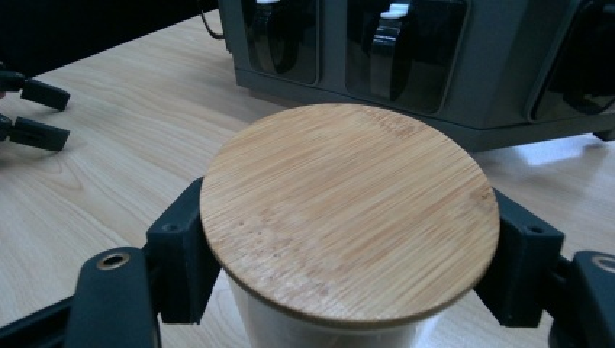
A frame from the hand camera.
viewer distance to the spot at pixel column 361, row 261:
0.06 m
depth reading for the spot at pixel column 92, row 152:
0.31 m
the spot at pixel column 553, row 129 z distance from camera:
0.24 m
